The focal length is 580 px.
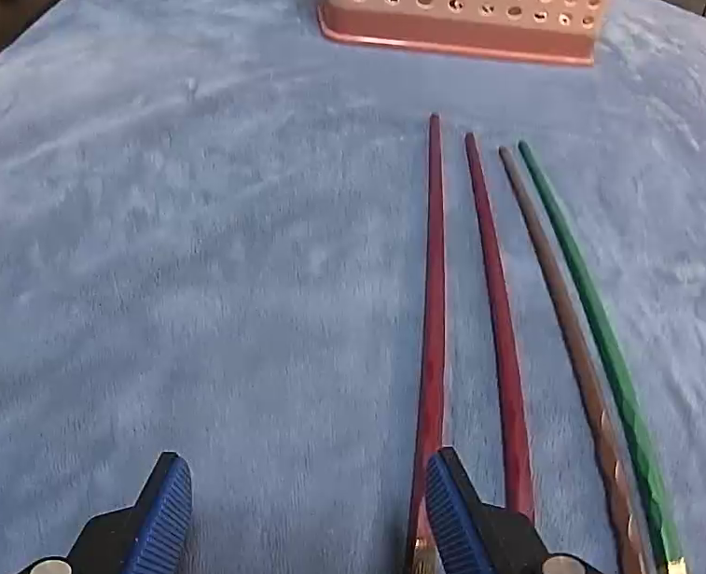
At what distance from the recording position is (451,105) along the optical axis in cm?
28.9

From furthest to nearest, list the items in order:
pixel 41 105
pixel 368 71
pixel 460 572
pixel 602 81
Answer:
1. pixel 602 81
2. pixel 368 71
3. pixel 41 105
4. pixel 460 572

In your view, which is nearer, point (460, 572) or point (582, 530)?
point (460, 572)

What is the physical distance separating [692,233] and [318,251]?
18.7 centimetres

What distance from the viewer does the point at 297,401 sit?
6.74 inches

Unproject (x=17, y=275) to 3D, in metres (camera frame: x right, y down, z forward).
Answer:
(-0.125, -0.005, 0.188)

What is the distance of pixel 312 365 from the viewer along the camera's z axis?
180 mm

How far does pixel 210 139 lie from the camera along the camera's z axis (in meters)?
0.248

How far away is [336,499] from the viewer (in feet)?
0.501

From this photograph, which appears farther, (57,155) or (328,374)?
(57,155)

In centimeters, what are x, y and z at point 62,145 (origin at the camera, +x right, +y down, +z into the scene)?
(-13.5, -6.8, 23.9)

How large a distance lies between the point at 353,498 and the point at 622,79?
33.7 cm

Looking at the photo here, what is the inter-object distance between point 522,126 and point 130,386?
0.754 ft

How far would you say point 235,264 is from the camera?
202 millimetres

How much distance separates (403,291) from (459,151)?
0.309 ft

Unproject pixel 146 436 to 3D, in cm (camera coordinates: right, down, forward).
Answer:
(-6.0, 4.4, 15.7)

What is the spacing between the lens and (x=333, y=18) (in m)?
0.320

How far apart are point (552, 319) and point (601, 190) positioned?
9.4 centimetres

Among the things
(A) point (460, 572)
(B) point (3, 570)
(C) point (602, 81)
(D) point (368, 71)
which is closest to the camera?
(A) point (460, 572)

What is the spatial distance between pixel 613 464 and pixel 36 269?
213 mm

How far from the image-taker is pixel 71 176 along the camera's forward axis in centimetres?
22.5

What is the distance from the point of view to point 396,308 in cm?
19.8
